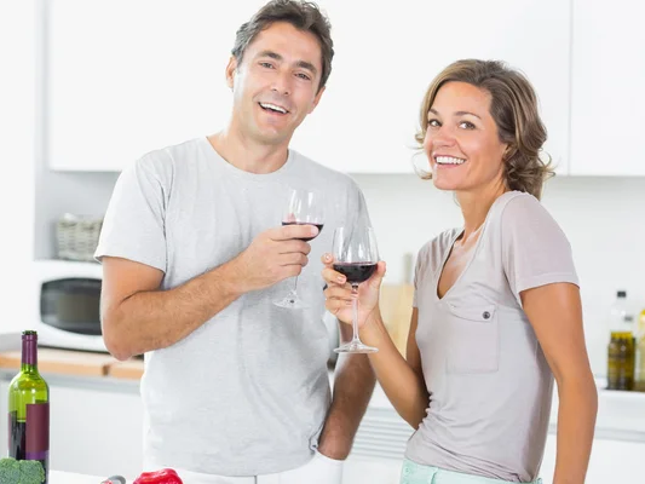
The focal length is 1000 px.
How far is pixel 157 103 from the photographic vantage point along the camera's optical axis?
367cm

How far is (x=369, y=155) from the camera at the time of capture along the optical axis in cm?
339

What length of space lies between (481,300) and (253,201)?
1.68 ft

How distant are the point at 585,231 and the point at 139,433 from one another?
66.5 inches

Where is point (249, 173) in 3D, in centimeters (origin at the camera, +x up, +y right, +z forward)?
(14, -14, 200)

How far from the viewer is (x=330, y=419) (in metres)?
2.02

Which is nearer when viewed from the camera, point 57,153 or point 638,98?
point 638,98

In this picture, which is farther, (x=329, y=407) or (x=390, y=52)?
(x=390, y=52)

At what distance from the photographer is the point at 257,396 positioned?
1.93m

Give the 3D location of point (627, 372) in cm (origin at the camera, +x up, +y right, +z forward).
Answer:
(-41, 97, 320)

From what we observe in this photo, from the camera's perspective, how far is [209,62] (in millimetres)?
3579

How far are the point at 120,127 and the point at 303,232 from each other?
86.3 inches

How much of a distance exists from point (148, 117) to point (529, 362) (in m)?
2.28

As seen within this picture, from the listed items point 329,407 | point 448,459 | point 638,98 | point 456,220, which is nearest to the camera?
point 448,459

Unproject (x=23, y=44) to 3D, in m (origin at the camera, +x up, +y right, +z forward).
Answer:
(0.76, -1.14, 3.82)

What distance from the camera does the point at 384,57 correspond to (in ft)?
11.0

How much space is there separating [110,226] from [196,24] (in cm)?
185

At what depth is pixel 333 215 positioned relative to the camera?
6.78 ft

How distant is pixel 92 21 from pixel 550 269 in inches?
102

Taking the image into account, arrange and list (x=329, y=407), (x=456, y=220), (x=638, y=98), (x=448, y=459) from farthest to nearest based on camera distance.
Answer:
(x=456, y=220) > (x=638, y=98) > (x=329, y=407) > (x=448, y=459)

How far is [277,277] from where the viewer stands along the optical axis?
5.75 ft

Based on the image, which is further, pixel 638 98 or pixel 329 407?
pixel 638 98

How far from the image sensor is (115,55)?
3725 mm
